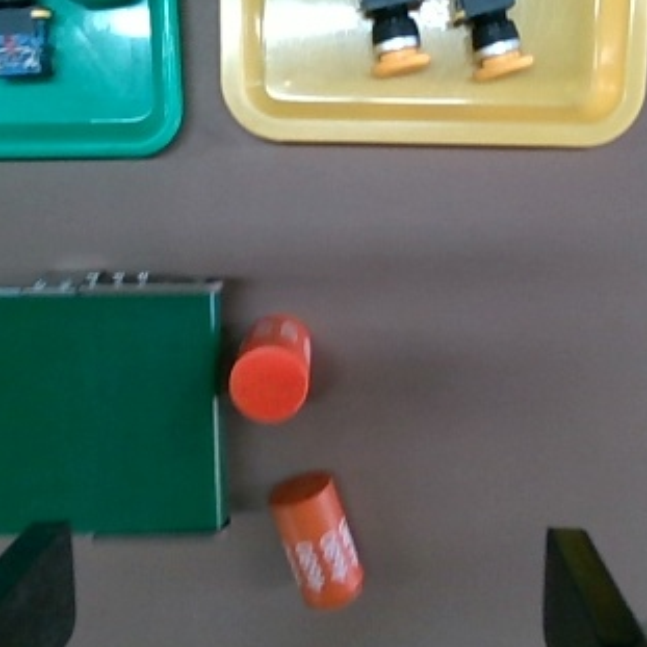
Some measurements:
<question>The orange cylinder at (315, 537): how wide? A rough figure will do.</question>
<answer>About 4 centimetres</answer>
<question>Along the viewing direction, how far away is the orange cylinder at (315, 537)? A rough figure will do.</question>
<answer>About 53 centimetres</answer>
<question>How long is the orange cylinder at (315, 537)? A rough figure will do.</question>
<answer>About 9 centimetres</answer>
